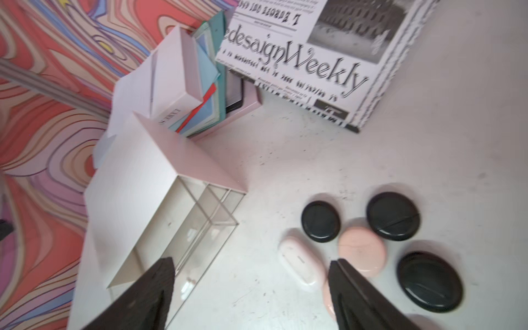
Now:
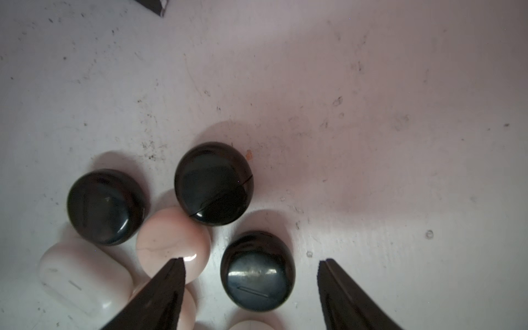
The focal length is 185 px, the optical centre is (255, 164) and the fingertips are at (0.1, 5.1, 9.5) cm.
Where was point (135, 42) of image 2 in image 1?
[342, 144]
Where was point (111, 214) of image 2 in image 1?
[327, 224]
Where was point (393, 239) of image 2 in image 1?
out of view
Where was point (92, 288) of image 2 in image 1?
[310, 263]
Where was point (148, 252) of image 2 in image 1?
[348, 247]
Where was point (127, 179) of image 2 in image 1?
[332, 207]
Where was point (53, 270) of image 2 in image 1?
[290, 248]
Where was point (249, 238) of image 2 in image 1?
[419, 253]
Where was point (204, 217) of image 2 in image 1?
[386, 232]
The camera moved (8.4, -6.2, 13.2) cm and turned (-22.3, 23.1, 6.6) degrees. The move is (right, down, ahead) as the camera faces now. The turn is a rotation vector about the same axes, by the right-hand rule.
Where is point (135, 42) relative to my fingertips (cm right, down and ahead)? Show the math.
In image 1: (342, 144)
Lens distortion: small
Without the rotation = (342, 144) rotated by (22.3, -23.1, -6.6) degrees = (259, 63)
Parallax in x = 259 - 135 = 124 px
Pixels from centre = 259 - 255 = 4 px
Depth = (focal length × move right - pixels from centre × move ahead) / parallax = (185 × 8.4 - 4 × 13.2) / 124 = (1554 - 52.8) / 124 = 1501.2 / 124 = 12.1 cm
Right of the camera ≈ -7.8 cm
Down from the camera ≈ -7.5 cm
Offset = (right, down, depth) - fingertips = (-7.8, -7.5, 12.1) - (0.1, 5.1, 9.5) = (-7.9, -12.6, 2.6) cm
Between the fingers? no
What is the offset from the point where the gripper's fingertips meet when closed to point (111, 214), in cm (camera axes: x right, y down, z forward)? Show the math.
In image 1: (327, 224)
Lens distortion: small
Without the rotation = (327, 224) rotated by (22.3, -23.1, -6.6) degrees = (249, 144)
Parallax in x = 249 - 111 = 138 px
Pixels from centre = 249 - 255 = -6 px
Depth = (focal length × move right - pixels from centre × move ahead) / parallax = (185 × 8.4 - (-6) × 13.2) / 138 = (1554 - (-79.2)) / 138 = 1633.2 / 138 = 11.8 cm
Right of the camera ≈ -9.2 cm
Down from the camera ≈ 3.0 cm
Offset = (right, down, depth) - fingertips = (-9.2, 3.0, 11.8) - (0.1, 5.1, 9.5) = (-9.3, -2.1, 2.3) cm
Between the fingers? no
